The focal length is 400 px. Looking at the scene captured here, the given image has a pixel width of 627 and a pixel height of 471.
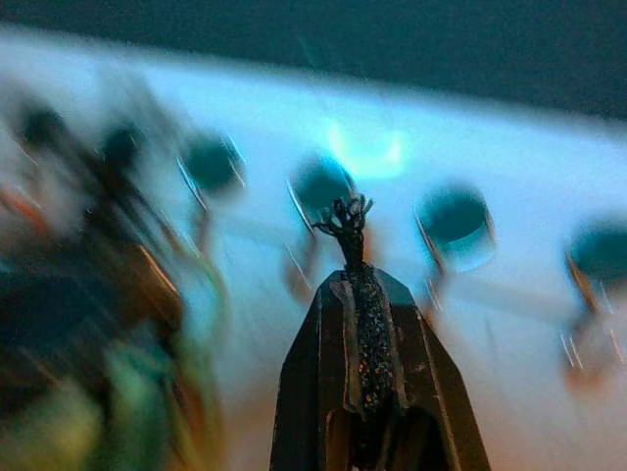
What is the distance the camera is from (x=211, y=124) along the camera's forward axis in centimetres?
13.7

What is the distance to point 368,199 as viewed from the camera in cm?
12.1

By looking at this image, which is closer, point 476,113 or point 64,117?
point 476,113

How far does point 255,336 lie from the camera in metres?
0.131

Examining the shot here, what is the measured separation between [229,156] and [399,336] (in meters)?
0.086

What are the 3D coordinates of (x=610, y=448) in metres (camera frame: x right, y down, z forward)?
(0.078, 0.057, 0.104)

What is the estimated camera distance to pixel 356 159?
0.122m

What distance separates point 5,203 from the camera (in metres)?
0.159

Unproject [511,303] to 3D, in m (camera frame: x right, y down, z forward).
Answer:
(0.055, 0.020, 0.111)

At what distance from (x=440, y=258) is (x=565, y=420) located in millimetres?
54

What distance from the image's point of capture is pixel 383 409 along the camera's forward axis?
6.7 centimetres

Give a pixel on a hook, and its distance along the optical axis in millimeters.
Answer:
(318, 191), 125 millimeters

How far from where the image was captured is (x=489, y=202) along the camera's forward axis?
11.2cm

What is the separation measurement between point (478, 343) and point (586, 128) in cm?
6.6

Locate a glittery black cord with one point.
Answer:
[363,333]

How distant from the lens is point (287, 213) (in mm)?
129

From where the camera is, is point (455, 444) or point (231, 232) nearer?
point (455, 444)

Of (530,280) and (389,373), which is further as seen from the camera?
(530,280)

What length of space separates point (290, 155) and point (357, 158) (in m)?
0.022
